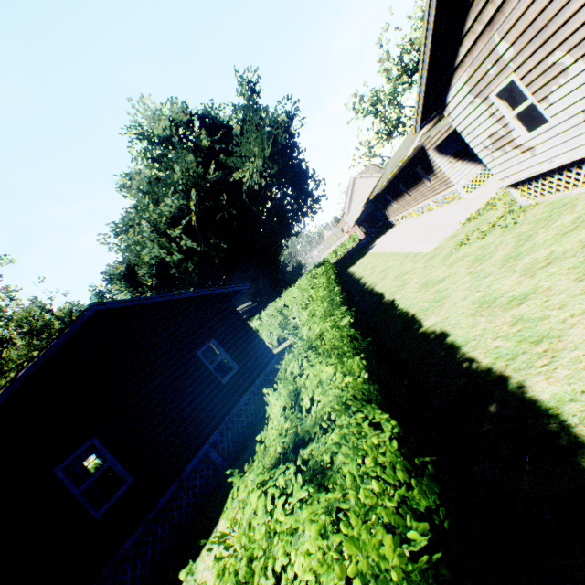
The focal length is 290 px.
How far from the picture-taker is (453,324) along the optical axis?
22.4 ft

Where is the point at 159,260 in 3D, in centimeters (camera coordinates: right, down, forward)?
(-1301, -317, 2861)

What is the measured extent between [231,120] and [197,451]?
3636cm

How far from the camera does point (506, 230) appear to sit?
30.4ft

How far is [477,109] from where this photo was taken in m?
8.62

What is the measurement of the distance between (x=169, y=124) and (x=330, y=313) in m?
33.6

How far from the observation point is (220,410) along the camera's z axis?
10.5 metres

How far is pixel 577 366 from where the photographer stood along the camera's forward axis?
3791 millimetres

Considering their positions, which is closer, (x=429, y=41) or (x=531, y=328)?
(x=531, y=328)

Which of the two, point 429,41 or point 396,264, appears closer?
point 429,41

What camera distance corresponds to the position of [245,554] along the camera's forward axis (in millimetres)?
1780

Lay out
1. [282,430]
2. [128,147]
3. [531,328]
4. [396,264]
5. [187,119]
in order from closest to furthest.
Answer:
[282,430] → [531,328] → [396,264] → [187,119] → [128,147]

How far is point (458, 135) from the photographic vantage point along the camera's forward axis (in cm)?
1766

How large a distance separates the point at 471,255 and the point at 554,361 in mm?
6456

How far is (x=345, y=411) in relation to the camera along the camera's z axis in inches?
103

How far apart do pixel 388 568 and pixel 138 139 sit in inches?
1567

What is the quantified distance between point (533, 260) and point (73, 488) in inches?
476

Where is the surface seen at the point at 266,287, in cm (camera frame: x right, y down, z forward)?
(-319, -61, 3578)

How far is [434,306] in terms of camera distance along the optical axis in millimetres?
8438

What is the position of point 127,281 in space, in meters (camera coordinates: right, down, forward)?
(-16.83, -1.07, 29.84)

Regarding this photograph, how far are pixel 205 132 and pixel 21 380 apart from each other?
99.7 ft

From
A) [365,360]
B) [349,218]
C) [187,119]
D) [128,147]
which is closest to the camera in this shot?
[365,360]

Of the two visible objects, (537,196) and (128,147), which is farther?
(128,147)
